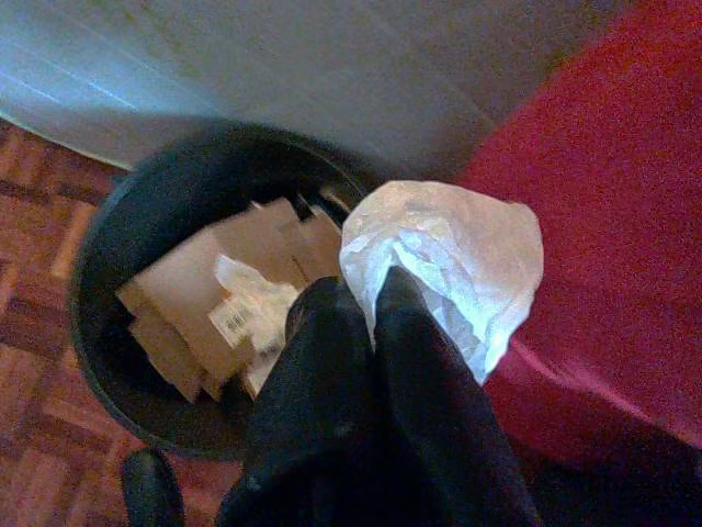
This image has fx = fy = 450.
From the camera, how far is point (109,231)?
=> 44.1 cm or so.
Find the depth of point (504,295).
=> 11.3 cm, roughly.
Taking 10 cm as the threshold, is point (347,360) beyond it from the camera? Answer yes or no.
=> no
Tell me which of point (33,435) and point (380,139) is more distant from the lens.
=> I think point (33,435).
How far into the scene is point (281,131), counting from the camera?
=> Roughly 41.7 cm.
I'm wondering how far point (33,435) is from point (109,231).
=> Approximately 45.2 cm.
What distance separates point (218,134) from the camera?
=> Roughly 42.5 cm from the viewpoint.
